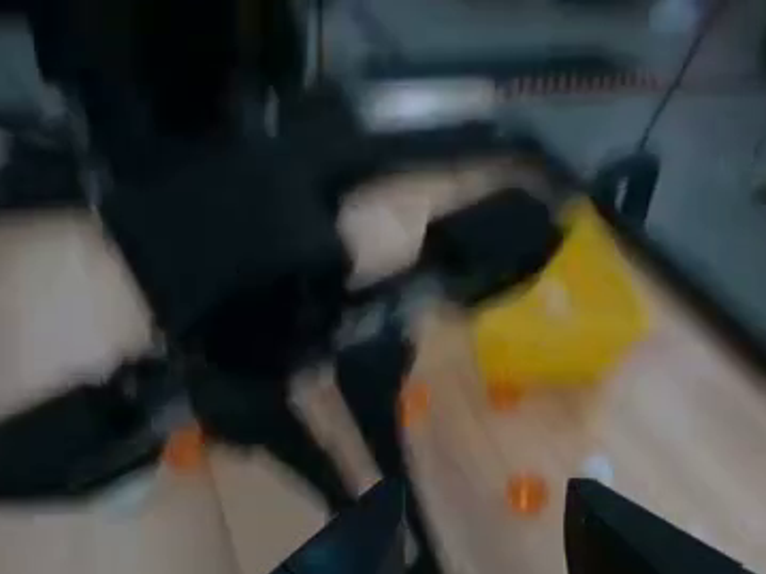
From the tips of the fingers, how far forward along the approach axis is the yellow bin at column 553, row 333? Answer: For the fingertips to be even with the yellow bin, the arm must advance 323 mm.
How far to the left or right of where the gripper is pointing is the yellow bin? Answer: To line the gripper up with the yellow bin, it needs to move 74 mm to the right.
